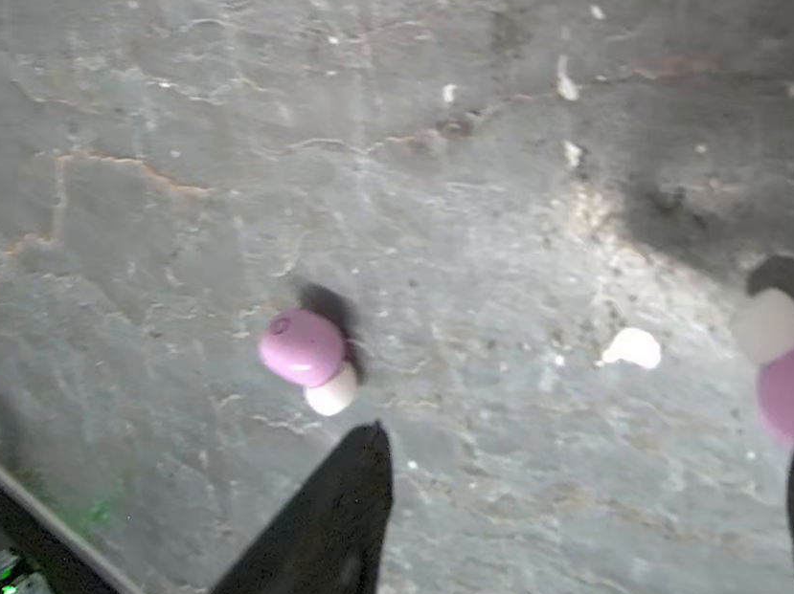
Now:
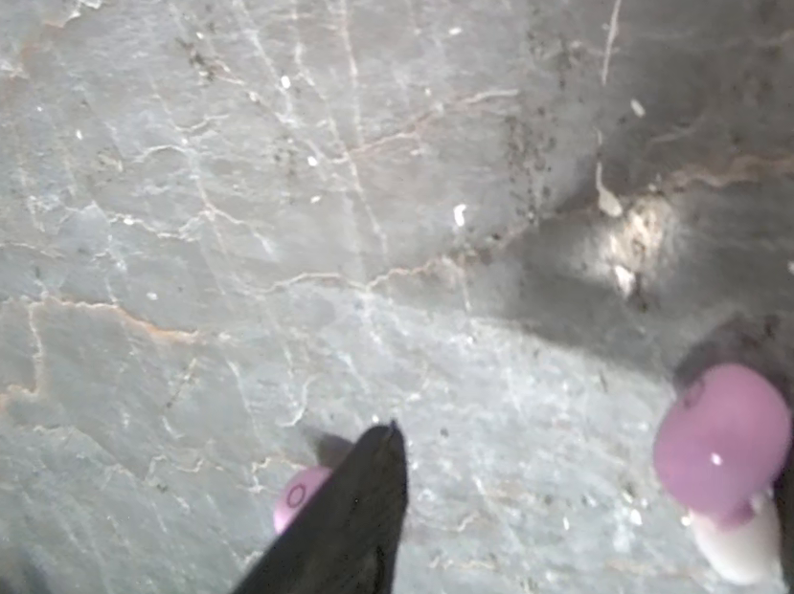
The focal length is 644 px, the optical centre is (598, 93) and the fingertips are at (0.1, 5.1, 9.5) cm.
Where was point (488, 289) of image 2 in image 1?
[464, 157]
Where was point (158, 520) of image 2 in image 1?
[146, 366]
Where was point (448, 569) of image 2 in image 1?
[400, 409]
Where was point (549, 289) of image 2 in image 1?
[513, 159]
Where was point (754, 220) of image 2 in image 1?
[675, 108]
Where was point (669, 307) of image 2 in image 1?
[605, 178]
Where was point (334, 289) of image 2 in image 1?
[337, 153]
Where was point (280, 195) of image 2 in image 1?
[301, 68]
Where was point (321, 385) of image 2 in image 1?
[313, 239]
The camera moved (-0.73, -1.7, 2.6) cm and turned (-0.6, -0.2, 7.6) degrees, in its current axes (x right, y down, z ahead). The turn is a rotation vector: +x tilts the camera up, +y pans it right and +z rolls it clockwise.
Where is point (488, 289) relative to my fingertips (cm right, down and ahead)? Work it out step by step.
Match in image 1: (464, 157)
Lens distortion: small
Without the rotation = (464, 157) rotated by (0.6, 0.2, -7.6) degrees = (476, 167)
Disparity in y = 167 - 289 = -122 px
Pixels from centre = 167 - 93 = 74 px
Depth = (focal length * move down - pixels from centre * move ahead) / disparity = (644 * (-1.7) - 74 * 2.6) / (-122) = (-1094.8 - 192.4) / (-122) = -1287.2 / (-122) = 10.6 cm
Right of the camera ≈ -1.8 cm
Down from the camera ≈ 3.0 cm
From the fingertips = (right, down, depth) - fingertips = (-1.8, 3.0, 10.6) - (0.1, 5.1, 9.5) = (-1.9, -2.1, 1.1) cm
Would closing now pinch that exact spot? no
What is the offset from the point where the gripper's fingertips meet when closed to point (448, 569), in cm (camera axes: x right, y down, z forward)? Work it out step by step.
Match in image 1: (400, 409)
Lens distortion: small
Without the rotation = (400, 409) rotated by (0.6, 0.2, -7.6) degrees = (446, 423)
Disparity in y = 423 - 569 = -146 px
Pixels from centre = 423 - 93 = 330 px
Depth = (focal length * move down - pixels from centre * move ahead) / disparity = (644 * (-1.7) - 330 * 2.6) / (-146) = (-1094.8 - 858) / (-146) = -1952.8 / (-146) = 13.4 cm
Right of the camera ≈ -3.1 cm
Down from the camera ≈ 9.3 cm
From the fingertips = (right, down, depth) - fingertips = (-3.1, 9.3, 13.4) - (0.1, 5.1, 9.5) = (-3.2, 4.2, 3.9) cm
Would closing now pinch that exact spot? no
